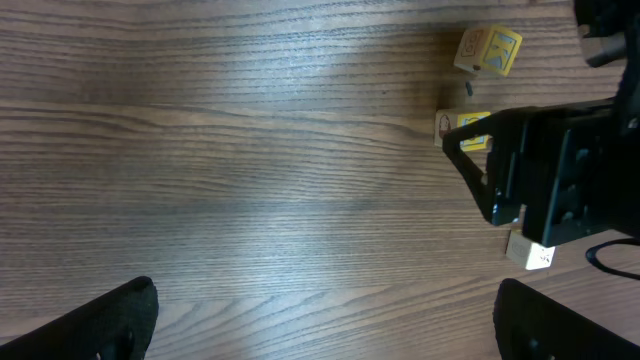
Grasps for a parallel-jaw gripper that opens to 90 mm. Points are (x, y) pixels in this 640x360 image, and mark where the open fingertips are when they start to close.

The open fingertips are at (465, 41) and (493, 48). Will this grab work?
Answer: No

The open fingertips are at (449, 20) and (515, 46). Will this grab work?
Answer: Yes

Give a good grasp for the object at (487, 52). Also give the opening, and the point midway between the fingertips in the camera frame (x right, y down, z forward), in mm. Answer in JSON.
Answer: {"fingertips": [[456, 5], [504, 84]], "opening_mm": 81, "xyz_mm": [129, -107, 258]}

